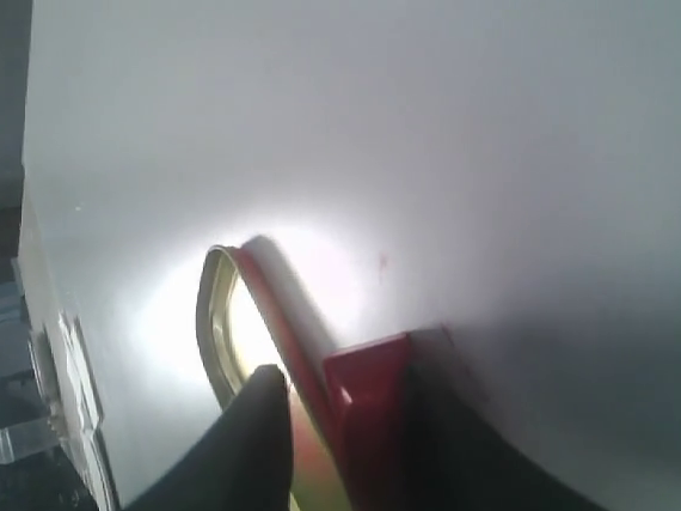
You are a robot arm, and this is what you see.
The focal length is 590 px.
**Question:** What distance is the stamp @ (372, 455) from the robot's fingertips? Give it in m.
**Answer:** 0.018

